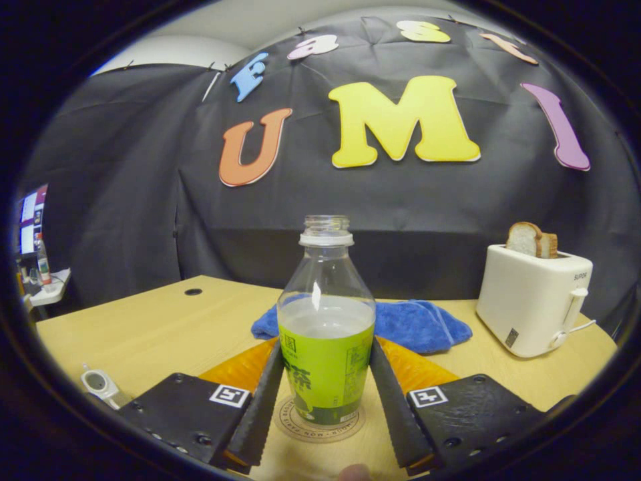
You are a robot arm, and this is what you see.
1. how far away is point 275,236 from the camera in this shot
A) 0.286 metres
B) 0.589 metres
B) 0.589 metres
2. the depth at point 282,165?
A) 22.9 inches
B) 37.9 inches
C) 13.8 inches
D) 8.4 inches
A) 22.9 inches
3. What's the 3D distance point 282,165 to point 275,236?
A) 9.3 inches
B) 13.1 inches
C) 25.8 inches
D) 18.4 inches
A) 9.3 inches
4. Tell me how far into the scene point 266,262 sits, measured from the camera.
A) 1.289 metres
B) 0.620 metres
B) 0.620 metres
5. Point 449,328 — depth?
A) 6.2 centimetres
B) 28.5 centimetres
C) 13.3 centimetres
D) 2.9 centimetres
B) 28.5 centimetres
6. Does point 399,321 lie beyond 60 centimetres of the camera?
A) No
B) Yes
A) No
